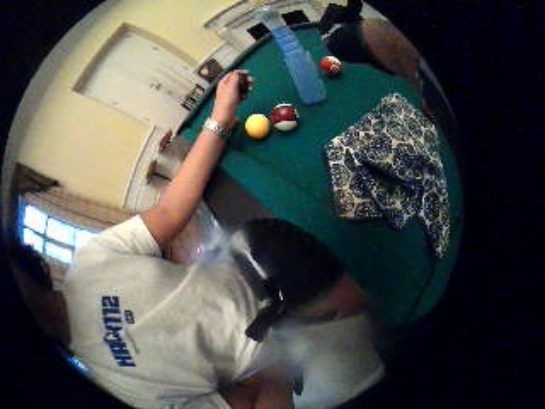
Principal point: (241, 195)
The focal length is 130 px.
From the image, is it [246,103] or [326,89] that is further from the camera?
[246,103]

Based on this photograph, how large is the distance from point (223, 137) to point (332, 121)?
0.779 ft

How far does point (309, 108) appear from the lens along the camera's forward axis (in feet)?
0.811

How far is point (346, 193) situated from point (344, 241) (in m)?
0.073

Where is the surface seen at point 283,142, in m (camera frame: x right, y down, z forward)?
(0.092, -0.117, 0.270)

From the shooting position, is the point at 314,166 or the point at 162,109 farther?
the point at 162,109

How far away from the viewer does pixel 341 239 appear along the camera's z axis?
0.134m

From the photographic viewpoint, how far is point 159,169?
2118mm

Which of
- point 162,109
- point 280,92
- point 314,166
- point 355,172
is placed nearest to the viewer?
point 355,172

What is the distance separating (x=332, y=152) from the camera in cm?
18.4

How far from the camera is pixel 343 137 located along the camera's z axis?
0.559 feet

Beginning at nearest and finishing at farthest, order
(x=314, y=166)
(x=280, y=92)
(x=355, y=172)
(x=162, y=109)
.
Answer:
(x=355, y=172) → (x=314, y=166) → (x=280, y=92) → (x=162, y=109)

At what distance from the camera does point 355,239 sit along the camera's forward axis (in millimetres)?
124

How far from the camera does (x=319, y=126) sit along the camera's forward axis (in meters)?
0.223

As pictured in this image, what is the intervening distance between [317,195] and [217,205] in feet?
0.688

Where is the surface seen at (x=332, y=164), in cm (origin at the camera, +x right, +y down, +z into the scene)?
(14.9, -5.1, 18.5)

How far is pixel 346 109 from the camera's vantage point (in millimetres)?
188

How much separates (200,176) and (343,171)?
0.942 feet

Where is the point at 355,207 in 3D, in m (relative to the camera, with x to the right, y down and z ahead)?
(0.160, 0.016, 0.148)

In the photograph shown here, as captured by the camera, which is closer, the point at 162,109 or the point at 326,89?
the point at 326,89

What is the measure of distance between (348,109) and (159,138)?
265.3cm

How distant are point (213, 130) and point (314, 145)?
0.214 meters

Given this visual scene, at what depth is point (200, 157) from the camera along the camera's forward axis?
28.9 centimetres
